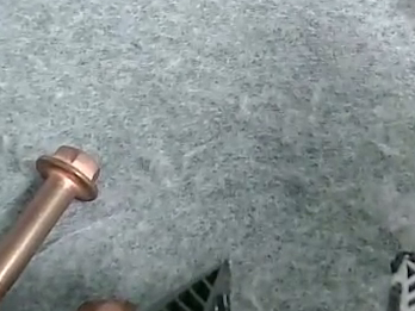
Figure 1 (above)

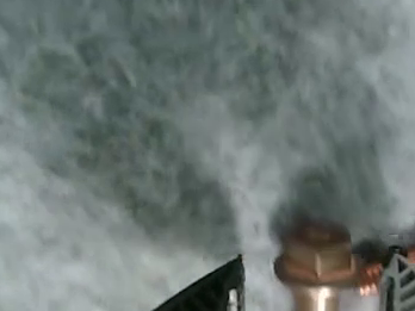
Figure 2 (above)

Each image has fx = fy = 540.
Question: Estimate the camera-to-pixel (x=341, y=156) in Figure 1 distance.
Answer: Roughly 20.4 centimetres.

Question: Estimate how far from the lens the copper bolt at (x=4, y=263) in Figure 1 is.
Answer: Roughly 15.6 centimetres.

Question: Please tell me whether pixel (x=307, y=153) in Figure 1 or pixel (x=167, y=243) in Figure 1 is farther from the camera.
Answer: Pixel (x=307, y=153) in Figure 1.

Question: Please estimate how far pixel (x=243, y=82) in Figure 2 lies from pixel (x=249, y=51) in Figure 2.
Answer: Roughly 0.6 centimetres.

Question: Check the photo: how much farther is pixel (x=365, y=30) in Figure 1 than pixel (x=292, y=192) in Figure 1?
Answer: Roughly 5.7 centimetres.

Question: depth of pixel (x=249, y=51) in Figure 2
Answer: Roughly 11.2 centimetres.

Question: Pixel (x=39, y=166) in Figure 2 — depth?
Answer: Roughly 11.5 centimetres.

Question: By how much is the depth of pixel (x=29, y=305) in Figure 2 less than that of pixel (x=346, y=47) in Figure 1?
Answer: 11.9 centimetres.

